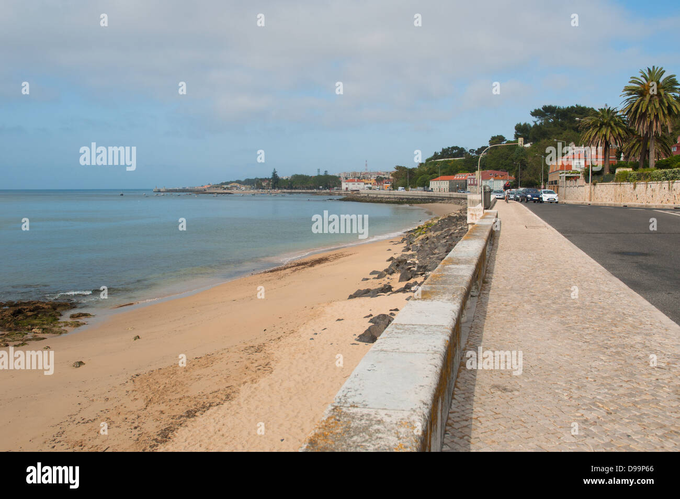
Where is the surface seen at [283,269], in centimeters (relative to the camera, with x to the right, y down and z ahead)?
(-260, 94, 2211)

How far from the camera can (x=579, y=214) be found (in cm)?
2739

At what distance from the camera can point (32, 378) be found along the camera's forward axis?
8.90 m

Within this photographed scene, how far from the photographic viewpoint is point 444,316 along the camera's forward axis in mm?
4316

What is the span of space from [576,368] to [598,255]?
26.7 feet

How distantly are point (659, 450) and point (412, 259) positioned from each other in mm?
15860

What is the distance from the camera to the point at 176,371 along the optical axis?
8523 millimetres

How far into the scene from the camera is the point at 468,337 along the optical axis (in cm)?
518

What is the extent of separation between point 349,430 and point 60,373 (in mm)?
8683

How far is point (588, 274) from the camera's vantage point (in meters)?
8.69

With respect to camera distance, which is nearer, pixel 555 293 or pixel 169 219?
pixel 555 293

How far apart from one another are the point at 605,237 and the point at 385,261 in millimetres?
8577

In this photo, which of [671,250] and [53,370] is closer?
[53,370]

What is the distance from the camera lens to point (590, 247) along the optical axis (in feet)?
41.9

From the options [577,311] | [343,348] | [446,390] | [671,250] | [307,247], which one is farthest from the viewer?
[307,247]

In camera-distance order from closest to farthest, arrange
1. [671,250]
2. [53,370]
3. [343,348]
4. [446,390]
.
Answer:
[446,390], [343,348], [53,370], [671,250]

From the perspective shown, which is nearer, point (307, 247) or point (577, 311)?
point (577, 311)

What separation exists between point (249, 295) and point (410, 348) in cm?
1301

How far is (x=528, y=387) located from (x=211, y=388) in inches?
200

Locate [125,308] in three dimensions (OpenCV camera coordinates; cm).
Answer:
(-701, 192, 1566)

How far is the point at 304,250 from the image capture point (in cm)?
3136

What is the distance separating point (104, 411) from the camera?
7141mm

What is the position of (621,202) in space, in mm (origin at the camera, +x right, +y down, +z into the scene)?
(25442, -4205, 43219)
